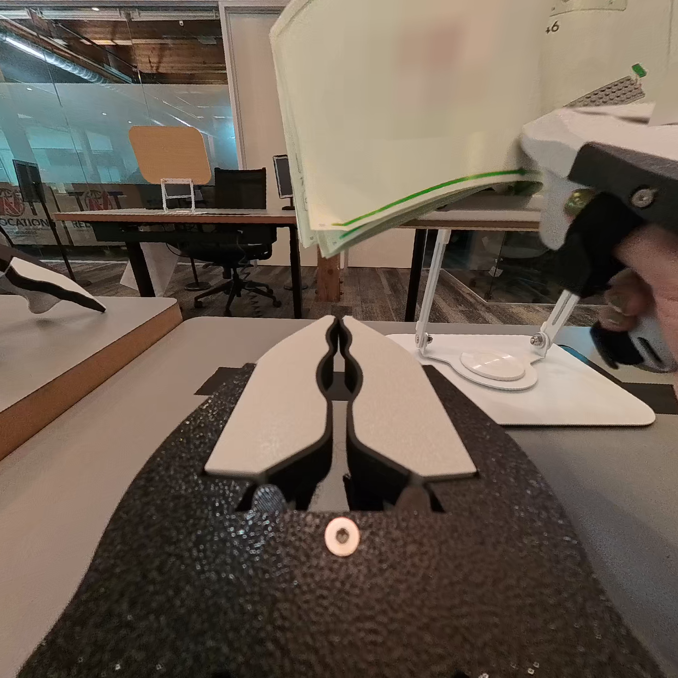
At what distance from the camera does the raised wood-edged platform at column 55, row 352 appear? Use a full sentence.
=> The raised wood-edged platform at column 55, row 352 has a depth from the camera of 27.4 centimeters.
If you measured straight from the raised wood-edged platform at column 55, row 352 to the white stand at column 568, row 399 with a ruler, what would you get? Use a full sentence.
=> A straight line from the raised wood-edged platform at column 55, row 352 to the white stand at column 568, row 399 would be 48.7 centimeters long.
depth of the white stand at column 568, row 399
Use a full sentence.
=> The distance from the camera to the white stand at column 568, row 399 is 26.1 centimeters.
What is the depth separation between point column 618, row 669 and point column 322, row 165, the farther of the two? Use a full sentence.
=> Along the depth axis, point column 322, row 165 lies beyond point column 618, row 669 by 17.1 centimeters.
